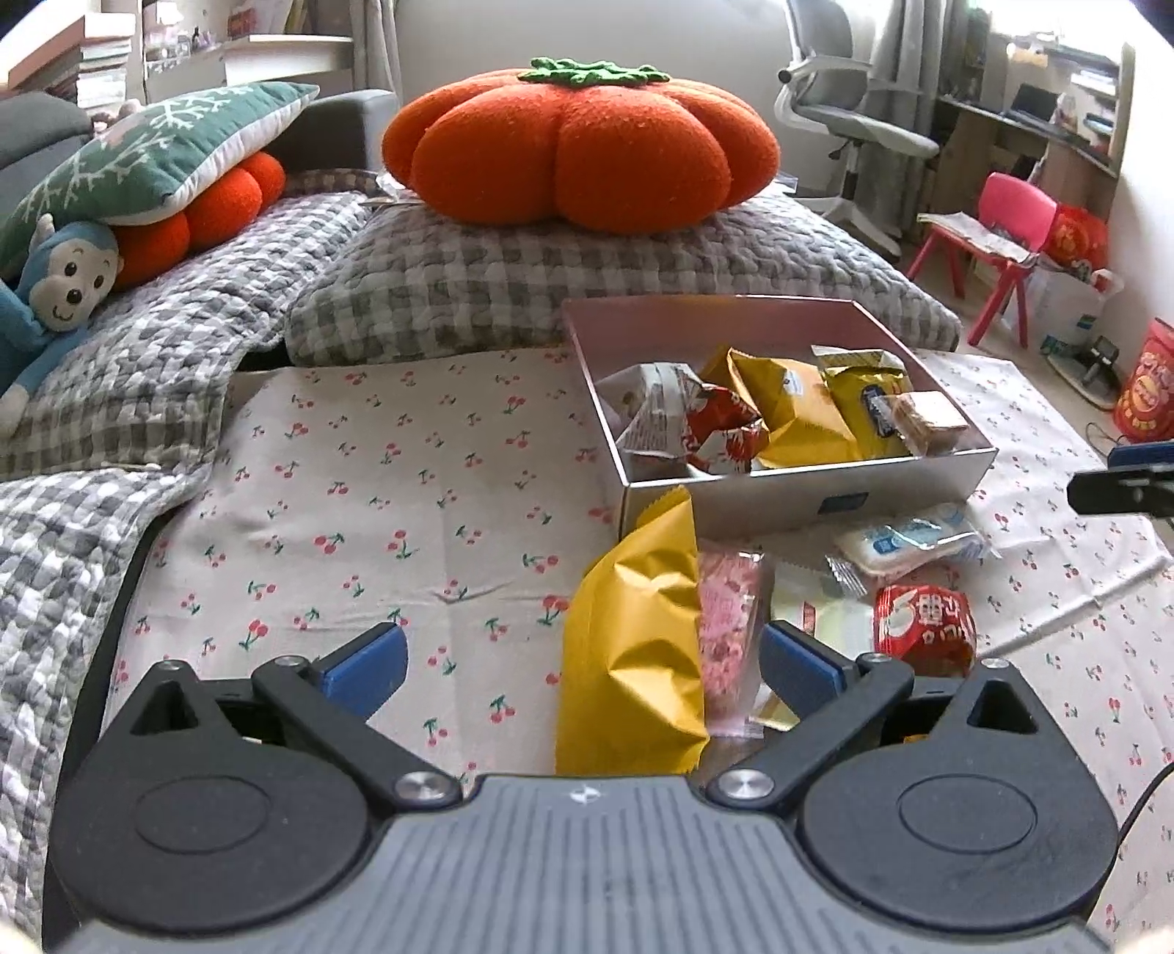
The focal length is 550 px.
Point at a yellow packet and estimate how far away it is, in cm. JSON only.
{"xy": [630, 646], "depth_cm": 17.8}
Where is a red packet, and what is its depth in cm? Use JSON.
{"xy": [924, 630], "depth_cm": 20.1}
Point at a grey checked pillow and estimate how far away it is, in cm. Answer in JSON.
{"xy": [587, 293], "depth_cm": 40.4}
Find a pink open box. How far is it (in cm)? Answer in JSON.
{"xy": [807, 505], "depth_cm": 27.2}
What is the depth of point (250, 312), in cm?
38.8
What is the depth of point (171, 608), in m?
0.232
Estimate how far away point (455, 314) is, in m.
0.387
